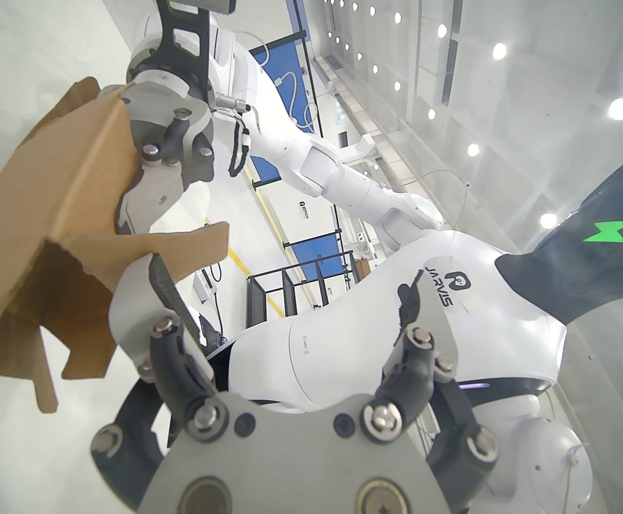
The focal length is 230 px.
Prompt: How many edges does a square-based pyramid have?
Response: Eight edges

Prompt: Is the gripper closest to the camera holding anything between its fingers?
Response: No, its fingers are spread apart with nothing gripped between them, though the left one is close to the cardboard box.

Prompt: nearer the camera? pixel x=368, y=51 or pixel x=77, y=418
Response: Pixel x=77, y=418.

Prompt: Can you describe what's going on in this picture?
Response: A wrist camera looks past its own gripper at a white robot with a dark head, standing in a large, bright indoor space. Another gripper at the upper left is by an open cardboard box. Blue panels, dark frames and yellow floor lines can be seen behind, with rows of round lights overhead.

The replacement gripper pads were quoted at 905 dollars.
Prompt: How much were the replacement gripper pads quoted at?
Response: They were quoted at 905 dollars.

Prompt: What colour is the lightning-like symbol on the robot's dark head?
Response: Bright green

